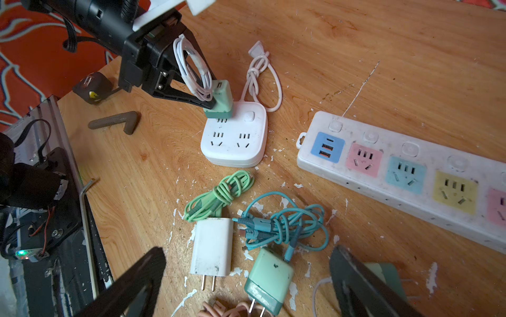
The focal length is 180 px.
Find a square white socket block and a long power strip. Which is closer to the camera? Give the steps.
Square white socket block: at (234, 138), depth ≈ 26.5 cm
Long power strip: at (445, 185), depth ≈ 18.6 cm
Compare the depths: 18.6 < 26.5
Closer to the camera: long power strip
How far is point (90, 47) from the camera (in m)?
0.489
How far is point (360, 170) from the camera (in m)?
0.209
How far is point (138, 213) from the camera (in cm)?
28.2
